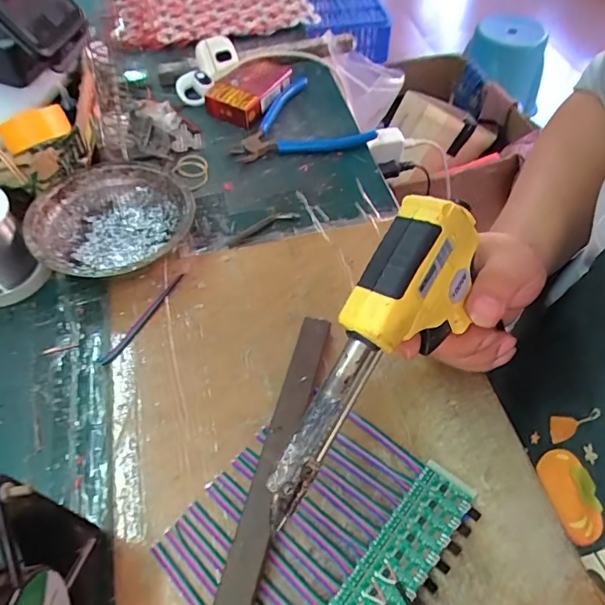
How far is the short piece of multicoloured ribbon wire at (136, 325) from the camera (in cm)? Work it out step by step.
Edge pixels: (184, 275), (101, 365)
Physical span across the view ≈ 9.5 cm
Span in pixels = √((184 − 101)² + (365 − 275)²) = 122 px
Focal length ≈ 480 px
Distance from the camera = focal length × physical span ÷ span in pixels = 480 × 9.5 ÷ 122 = 37.4 cm
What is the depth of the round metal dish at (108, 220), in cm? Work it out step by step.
Edge pixels: (27, 247), (191, 191)
Physical span across the view ≈ 14.5 cm
Span in pixels = √((191 − 27)² + (247 − 191)²) = 173 px
Distance from the camera = focal length × physical span ÷ span in pixels = 480 × 14.5 ÷ 173 = 40.2 cm
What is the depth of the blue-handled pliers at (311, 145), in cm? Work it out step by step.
Edge pixels: (307, 81), (239, 161)
Physical span across the view ≈ 11.2 cm
Span in pixels = √((307 − 239)² + (161 − 81)²) = 105 px
Distance from the camera = focal length × physical span ÷ span in pixels = 480 × 11.2 ÷ 105 = 51.2 cm
